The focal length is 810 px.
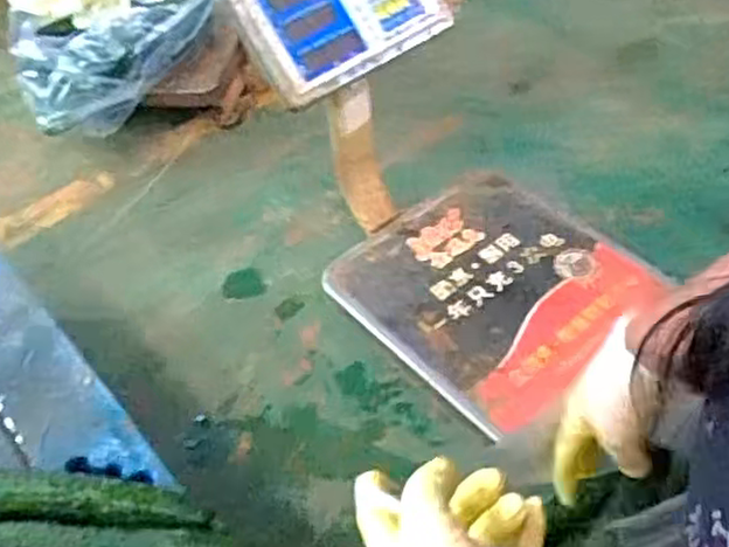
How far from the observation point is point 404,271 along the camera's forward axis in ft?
3.21

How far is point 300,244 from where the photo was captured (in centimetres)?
117.3

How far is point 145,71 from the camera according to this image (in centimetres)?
125.5

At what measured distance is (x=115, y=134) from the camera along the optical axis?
1333 millimetres

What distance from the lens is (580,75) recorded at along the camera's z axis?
1442mm

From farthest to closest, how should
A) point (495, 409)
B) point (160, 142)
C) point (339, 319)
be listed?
point (160, 142) → point (339, 319) → point (495, 409)

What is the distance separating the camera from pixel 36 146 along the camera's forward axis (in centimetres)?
133.9

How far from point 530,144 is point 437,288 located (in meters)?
0.43

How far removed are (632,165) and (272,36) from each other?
651 mm

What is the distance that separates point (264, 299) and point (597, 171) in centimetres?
54.5

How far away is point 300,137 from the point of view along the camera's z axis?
131.2 centimetres

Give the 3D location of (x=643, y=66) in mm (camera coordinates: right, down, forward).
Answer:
(513, -382, 1445)

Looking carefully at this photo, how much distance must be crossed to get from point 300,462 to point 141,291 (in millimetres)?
354

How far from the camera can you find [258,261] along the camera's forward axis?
116.0cm

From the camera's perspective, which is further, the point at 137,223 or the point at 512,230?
the point at 137,223

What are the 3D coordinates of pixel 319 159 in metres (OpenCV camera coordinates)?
(-0.071, -0.182, 1.280)

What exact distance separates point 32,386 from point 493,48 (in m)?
1.06

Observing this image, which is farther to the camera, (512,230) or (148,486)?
(512,230)

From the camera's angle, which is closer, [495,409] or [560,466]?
[560,466]

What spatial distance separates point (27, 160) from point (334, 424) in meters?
0.73

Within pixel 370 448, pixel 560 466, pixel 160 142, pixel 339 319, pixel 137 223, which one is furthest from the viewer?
pixel 160 142

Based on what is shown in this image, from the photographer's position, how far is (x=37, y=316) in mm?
889

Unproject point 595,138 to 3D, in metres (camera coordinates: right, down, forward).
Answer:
(0.375, -0.219, 1.284)
